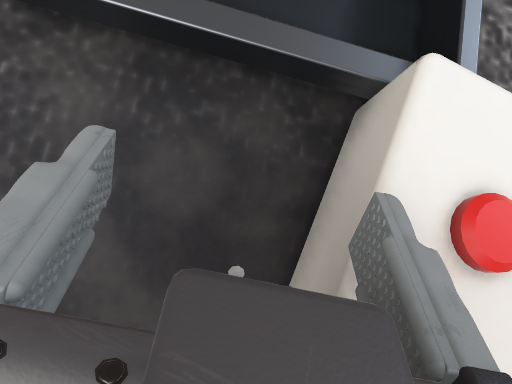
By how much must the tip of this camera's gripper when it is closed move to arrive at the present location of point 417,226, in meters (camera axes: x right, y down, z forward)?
(0.078, 0.015, 0.031)

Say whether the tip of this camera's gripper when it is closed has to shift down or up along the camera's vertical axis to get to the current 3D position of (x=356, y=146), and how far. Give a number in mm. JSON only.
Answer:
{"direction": "up", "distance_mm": 27}

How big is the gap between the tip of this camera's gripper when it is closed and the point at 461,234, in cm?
10.1

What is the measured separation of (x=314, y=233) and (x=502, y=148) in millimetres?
108

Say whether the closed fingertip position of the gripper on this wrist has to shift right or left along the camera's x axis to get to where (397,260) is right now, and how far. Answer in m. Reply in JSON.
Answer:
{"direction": "right", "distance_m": 0.047}

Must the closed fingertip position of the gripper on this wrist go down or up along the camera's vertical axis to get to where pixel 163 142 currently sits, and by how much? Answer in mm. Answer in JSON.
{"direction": "up", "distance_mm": 31}

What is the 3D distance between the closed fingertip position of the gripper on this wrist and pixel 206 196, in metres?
0.108

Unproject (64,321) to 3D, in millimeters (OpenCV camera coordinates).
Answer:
(-31, 21, 68)

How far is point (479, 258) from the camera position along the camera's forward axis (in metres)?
0.183

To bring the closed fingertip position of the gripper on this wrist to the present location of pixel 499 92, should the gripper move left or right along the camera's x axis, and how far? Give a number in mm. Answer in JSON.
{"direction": "right", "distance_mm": 128}

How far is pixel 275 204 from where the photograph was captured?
27.1 centimetres

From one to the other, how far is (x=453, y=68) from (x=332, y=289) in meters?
0.125

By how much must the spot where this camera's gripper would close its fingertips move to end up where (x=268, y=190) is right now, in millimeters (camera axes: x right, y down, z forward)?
(13, -1, 114)

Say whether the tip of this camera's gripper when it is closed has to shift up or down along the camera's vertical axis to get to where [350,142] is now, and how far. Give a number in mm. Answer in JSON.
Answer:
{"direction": "up", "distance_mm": 31}

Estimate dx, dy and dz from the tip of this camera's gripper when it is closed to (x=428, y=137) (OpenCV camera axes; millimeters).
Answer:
(87, -26, 41)

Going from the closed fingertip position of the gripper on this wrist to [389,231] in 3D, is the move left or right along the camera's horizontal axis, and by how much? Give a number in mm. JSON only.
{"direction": "right", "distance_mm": 49}

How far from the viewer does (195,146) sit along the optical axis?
26.7 centimetres

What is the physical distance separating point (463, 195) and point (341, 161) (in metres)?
0.084

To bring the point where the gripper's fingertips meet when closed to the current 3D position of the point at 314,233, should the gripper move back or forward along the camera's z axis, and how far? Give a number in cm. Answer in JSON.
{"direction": "forward", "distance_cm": 9.5}

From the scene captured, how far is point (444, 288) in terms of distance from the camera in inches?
4.63
